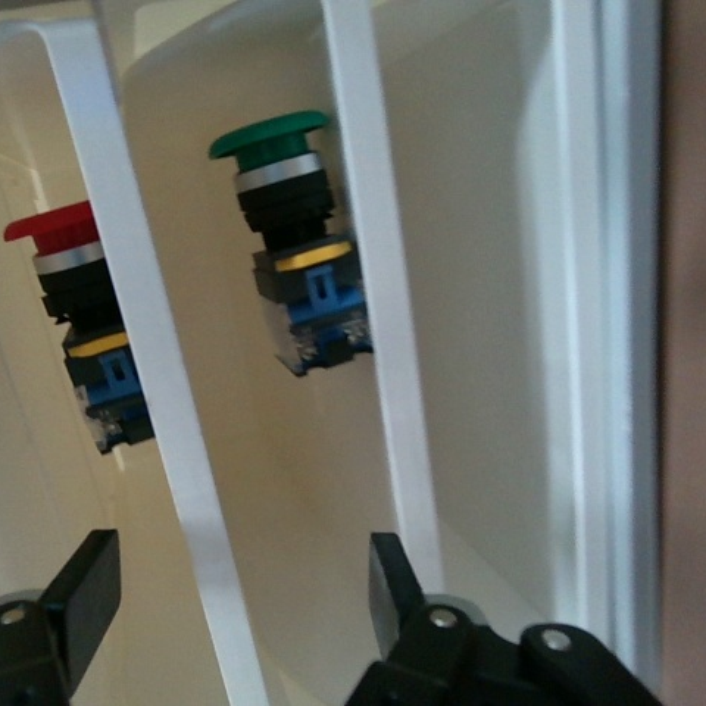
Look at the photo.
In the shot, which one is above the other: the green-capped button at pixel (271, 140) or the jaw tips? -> The green-capped button at pixel (271, 140).
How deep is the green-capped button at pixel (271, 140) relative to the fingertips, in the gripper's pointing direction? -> 12 mm.
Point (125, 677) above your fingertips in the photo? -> No.
